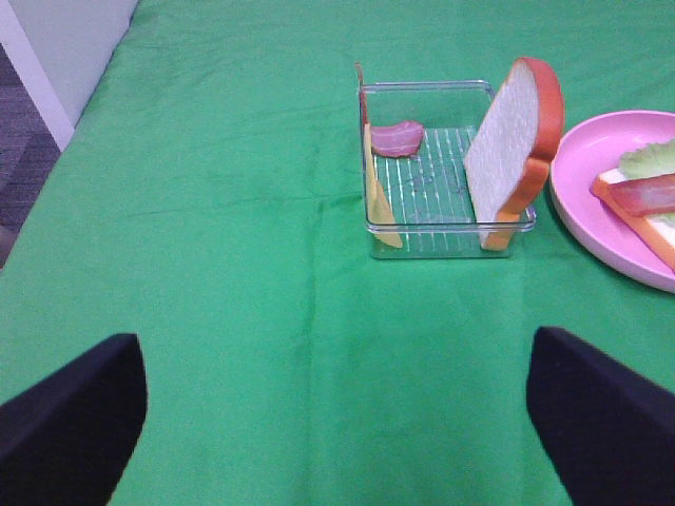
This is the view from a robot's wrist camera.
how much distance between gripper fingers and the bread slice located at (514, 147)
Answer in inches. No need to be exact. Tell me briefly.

Right now, the bread slice located at (514, 147) is 13 inches from the gripper tips.

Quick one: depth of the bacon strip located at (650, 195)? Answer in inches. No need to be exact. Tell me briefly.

Along the camera's viewing axis, the bacon strip located at (650, 195) is 17 inches out.

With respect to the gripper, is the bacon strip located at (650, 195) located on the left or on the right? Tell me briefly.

To center on the bacon strip located at (650, 195), the arm must translate right.

